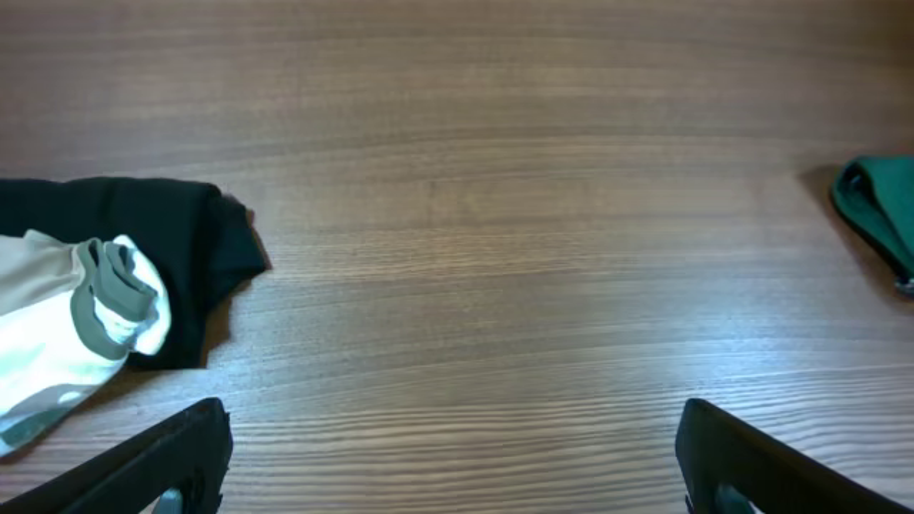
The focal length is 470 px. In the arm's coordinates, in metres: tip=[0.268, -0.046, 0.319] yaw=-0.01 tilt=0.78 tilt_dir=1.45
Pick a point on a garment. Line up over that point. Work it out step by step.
Garment: pixel (186, 222)
Going straight down, the gripper lands at: (416, 411)
Error right in the image ≈ -0.194 m
Error up in the image ≈ 0.147 m
Image right, in the arm's axes = (cos(yaw), sin(yaw)) = (cos(-0.01), sin(-0.01)) = (1.000, -0.010)
Image up, in the arm's axes = (-sin(yaw), cos(yaw)) = (0.010, 1.000)
Move = error right * image right + error up * image up = -0.194 * (1.000, -0.010) + 0.147 * (0.010, 1.000) = (-0.193, 0.149) m
New position = tip + move = (0.268, -0.046) + (-0.193, 0.149) = (0.075, 0.103) m
Length of the move = sqrt((-0.193)^2 + 0.149^2) = 0.244 m
Lined up before the move (within 0.02 m)? 0.244 >= 0.02, so no
